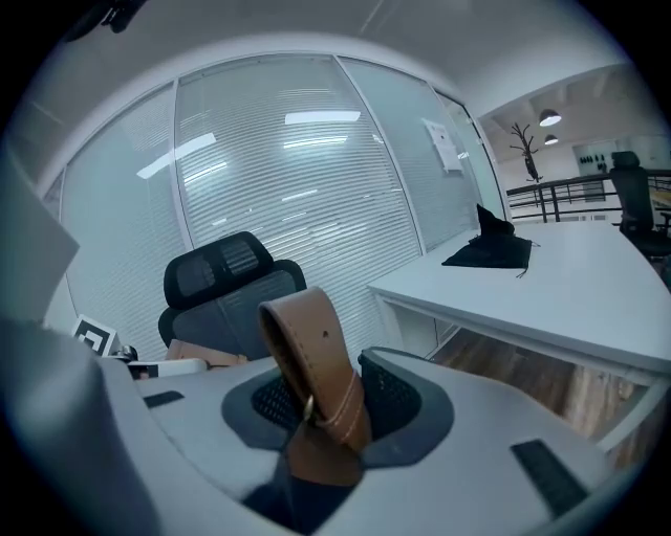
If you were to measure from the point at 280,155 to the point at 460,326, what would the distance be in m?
0.94

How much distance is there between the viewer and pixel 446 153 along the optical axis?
3.200 feet

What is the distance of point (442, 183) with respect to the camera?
96.4 cm

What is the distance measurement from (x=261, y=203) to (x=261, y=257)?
26.7 centimetres

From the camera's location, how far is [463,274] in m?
0.48

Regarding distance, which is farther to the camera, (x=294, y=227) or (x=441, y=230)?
(x=441, y=230)

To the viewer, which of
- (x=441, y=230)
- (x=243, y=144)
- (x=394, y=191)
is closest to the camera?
(x=243, y=144)

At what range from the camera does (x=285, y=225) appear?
2.094 ft

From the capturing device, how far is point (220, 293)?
0.47m

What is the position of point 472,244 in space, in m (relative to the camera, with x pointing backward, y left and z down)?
(-0.651, -0.680, -0.132)

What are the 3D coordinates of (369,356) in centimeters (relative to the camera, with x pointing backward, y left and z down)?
(-9.1, -2.0, 5.4)

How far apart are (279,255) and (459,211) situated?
53.27 inches

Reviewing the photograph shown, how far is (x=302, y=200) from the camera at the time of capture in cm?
65.6

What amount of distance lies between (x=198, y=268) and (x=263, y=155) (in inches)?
21.62

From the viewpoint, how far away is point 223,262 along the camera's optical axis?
468mm

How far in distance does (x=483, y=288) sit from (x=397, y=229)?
21.95 inches

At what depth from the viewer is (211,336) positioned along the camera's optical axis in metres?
0.43

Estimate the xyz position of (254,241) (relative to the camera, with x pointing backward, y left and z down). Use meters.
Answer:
(-0.483, 0.274, -0.096)

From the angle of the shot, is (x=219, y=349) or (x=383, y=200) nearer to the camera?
(x=219, y=349)

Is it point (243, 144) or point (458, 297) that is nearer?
point (458, 297)

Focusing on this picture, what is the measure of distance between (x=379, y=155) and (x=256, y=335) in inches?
41.97

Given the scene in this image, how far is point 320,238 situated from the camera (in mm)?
691

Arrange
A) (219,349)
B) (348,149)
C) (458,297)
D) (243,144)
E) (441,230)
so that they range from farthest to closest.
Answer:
(441,230), (348,149), (243,144), (219,349), (458,297)
